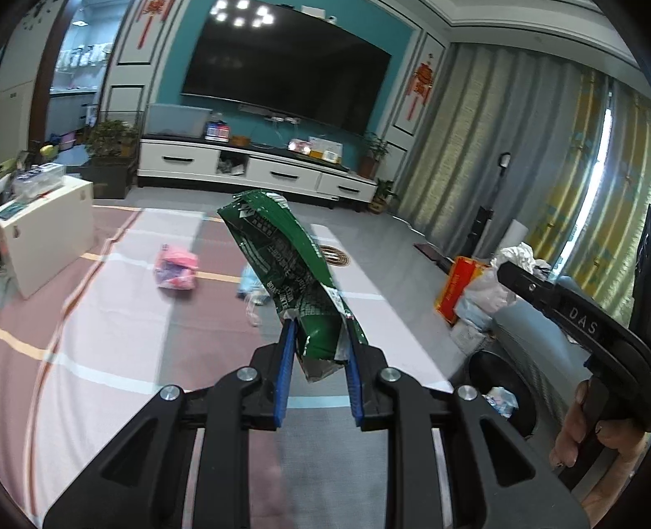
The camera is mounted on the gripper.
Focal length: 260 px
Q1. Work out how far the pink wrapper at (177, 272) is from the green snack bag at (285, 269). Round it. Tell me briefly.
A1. approx 24 centimetres

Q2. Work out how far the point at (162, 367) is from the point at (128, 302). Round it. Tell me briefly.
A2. approx 11 centimetres

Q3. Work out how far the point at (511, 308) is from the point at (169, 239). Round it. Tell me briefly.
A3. approx 108 centimetres

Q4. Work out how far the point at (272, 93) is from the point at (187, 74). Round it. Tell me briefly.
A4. approx 72 centimetres

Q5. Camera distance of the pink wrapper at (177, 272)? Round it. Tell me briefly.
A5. Depth: 30 centimetres.

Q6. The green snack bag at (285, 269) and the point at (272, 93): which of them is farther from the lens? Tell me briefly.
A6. The point at (272, 93) is the farther one.

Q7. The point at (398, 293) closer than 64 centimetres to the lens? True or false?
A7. False.

